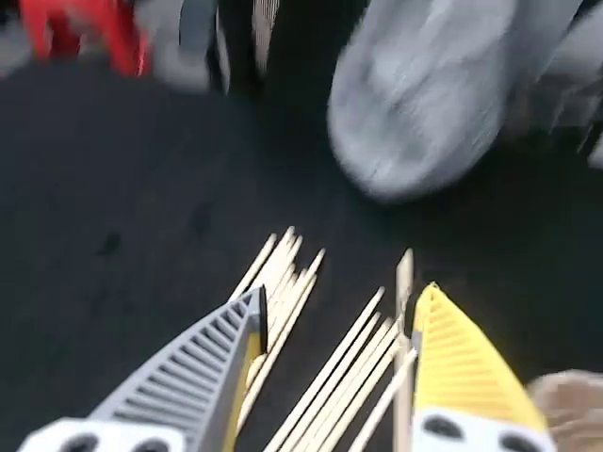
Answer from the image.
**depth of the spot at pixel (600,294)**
33.6 cm

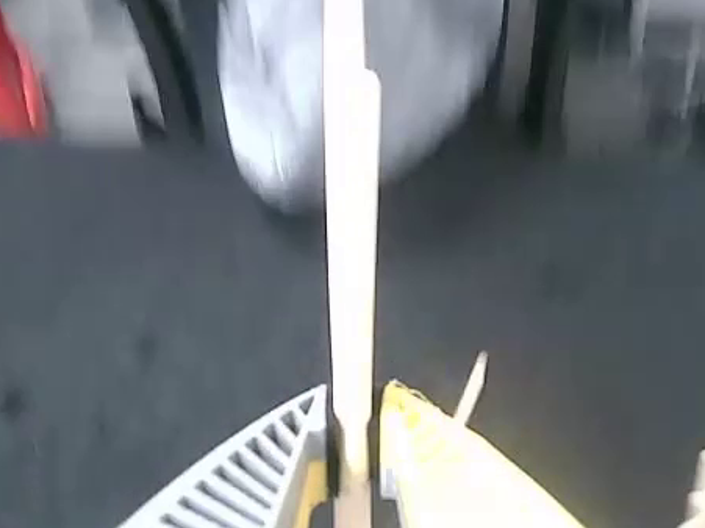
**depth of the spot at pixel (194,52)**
62.0 cm

